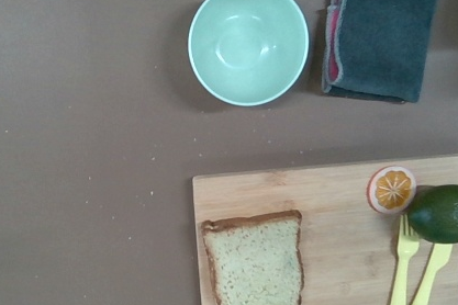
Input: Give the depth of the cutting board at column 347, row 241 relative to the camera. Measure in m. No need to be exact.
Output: 0.51
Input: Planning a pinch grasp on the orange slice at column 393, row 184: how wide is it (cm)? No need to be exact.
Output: 6
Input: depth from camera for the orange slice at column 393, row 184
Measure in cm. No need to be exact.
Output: 49
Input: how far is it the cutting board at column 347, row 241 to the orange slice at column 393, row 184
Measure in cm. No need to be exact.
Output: 9
